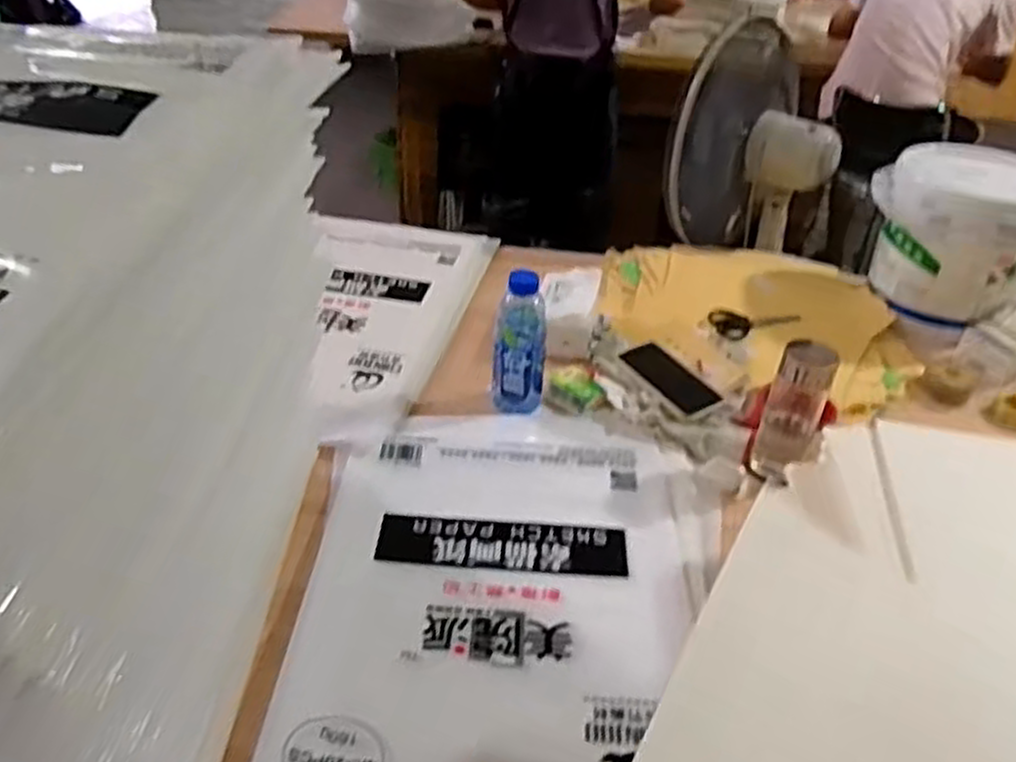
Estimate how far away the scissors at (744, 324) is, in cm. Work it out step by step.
Opposite edges: (708, 313), (800, 320)
Actual size across the line of sight ≈ 14.3 cm
Apparent size = √((800 - 708)² + (320 - 313)²) = 92 px
Focal length ≈ 800 px
Distance = focal length · actual size / apparent size = 800 · 14.3 / 92 = 124.3 cm
